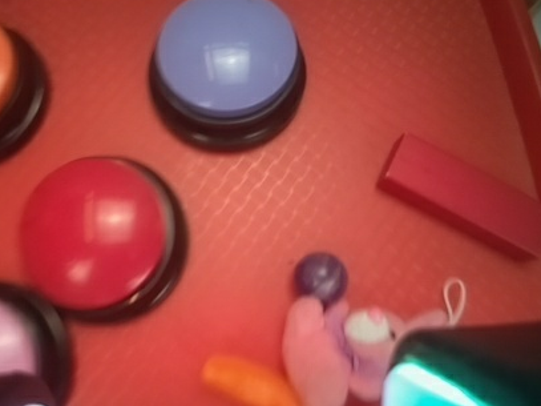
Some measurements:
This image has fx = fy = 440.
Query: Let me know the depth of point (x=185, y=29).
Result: about 0.222 m
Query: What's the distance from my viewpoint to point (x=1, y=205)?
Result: about 0.226 m
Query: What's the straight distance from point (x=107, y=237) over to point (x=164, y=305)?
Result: about 0.048 m
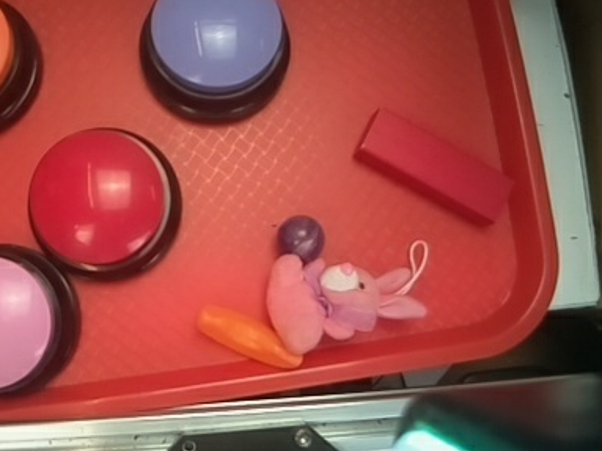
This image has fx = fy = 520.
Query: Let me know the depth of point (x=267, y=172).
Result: about 0.310 m
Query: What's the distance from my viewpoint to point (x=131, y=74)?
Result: about 0.305 m
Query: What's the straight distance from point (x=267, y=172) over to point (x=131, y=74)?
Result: about 0.100 m
